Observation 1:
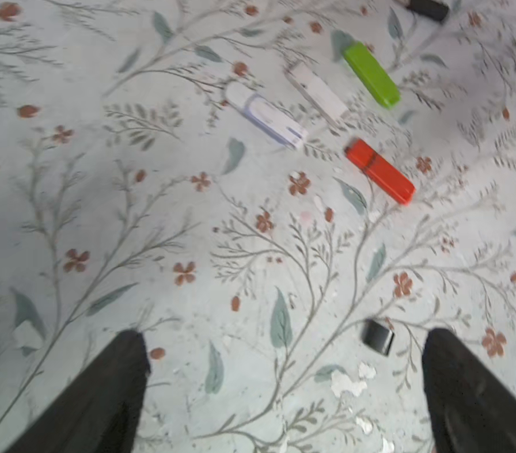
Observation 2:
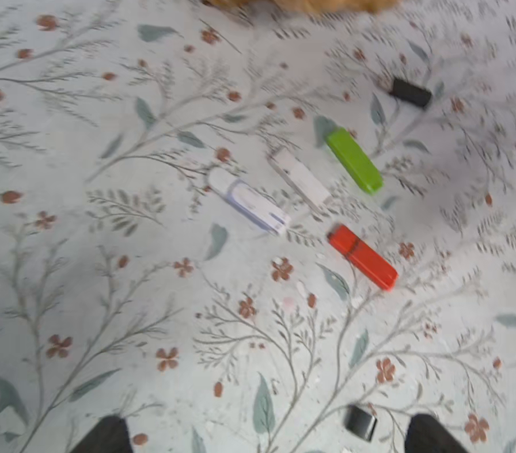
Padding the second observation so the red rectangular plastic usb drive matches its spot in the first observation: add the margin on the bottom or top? Bottom
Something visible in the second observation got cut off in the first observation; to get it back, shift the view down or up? Up
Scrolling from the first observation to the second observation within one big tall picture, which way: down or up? Up
